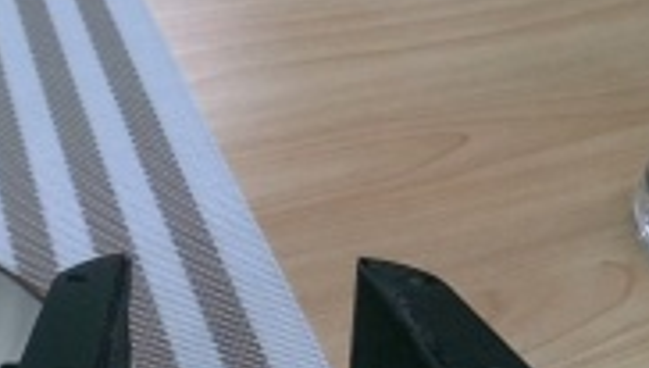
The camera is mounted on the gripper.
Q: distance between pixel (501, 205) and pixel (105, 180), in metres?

0.122

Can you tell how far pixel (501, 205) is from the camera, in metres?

0.251

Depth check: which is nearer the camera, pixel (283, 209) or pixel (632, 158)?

pixel (283, 209)

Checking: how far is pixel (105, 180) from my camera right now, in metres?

0.234

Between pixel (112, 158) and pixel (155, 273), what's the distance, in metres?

0.048

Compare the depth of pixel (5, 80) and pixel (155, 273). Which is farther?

pixel (5, 80)

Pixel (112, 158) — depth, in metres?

0.241

